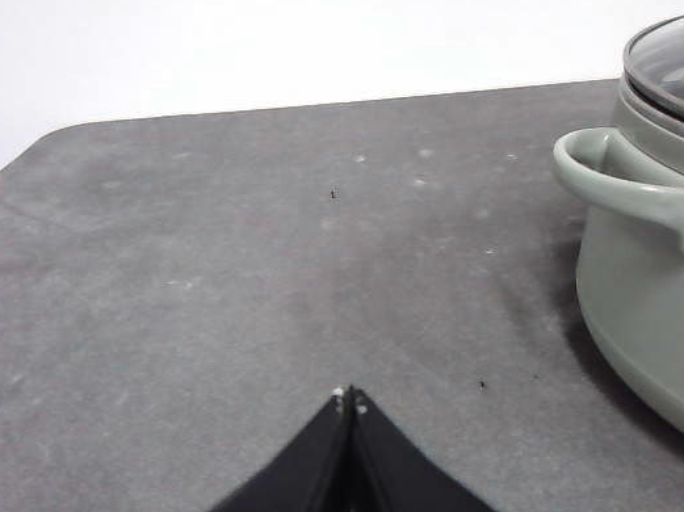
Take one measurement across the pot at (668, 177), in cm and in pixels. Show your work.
True size ~ 17.5 cm
Edge pixels: (657, 25), (657, 410)
Size in pixels = 410 - 25 = 385 px
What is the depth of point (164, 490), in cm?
26.0
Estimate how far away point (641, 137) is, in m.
0.231
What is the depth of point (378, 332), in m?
0.343
